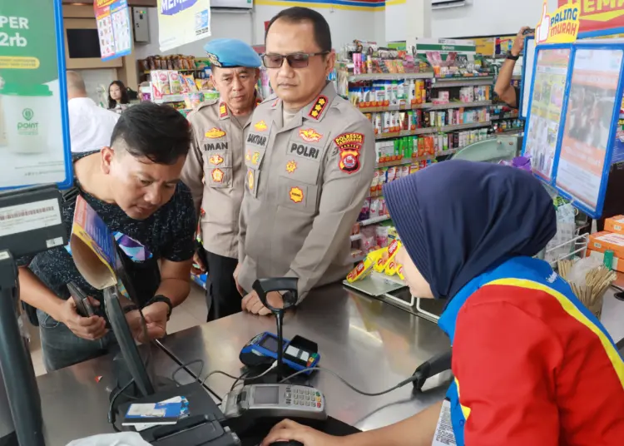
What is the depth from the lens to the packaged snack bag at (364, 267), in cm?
193.1
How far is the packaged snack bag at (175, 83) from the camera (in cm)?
510.5
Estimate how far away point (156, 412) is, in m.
1.02
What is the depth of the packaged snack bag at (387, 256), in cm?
192.0
